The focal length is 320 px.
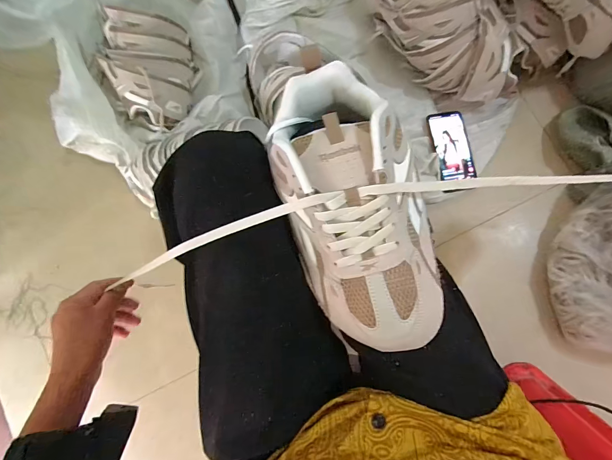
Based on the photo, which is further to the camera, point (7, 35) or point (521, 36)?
point (7, 35)

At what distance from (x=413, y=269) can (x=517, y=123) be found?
56.1cm

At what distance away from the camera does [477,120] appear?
2.089 ft

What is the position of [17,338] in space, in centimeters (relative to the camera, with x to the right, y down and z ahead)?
(-68.1, 25.7, 77.1)

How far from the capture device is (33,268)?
804 millimetres

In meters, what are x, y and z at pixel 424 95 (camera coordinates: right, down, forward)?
(0.250, -0.283, 0.660)

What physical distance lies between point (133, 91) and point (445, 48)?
1.904 ft

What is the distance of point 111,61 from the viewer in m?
0.598

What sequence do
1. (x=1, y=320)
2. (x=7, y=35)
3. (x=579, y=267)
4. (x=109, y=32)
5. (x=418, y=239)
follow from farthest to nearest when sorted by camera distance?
(x=7, y=35), (x=1, y=320), (x=109, y=32), (x=579, y=267), (x=418, y=239)

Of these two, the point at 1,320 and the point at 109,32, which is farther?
the point at 1,320

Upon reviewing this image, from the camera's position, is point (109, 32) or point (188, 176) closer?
point (188, 176)

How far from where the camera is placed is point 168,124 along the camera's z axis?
0.646 m

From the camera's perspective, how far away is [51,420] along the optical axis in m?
0.265

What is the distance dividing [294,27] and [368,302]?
2.139 feet

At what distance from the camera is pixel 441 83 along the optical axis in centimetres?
59.7

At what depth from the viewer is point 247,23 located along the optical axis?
0.676m

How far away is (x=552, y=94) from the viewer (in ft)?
2.065

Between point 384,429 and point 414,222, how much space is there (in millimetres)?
183

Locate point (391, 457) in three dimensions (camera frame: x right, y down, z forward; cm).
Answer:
(7.1, 18.7, 25.7)

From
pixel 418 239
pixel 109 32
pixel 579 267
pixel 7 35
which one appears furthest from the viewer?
pixel 7 35

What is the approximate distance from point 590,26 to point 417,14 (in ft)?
0.847

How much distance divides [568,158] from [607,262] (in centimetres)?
20.8

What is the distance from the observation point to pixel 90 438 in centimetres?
28.5
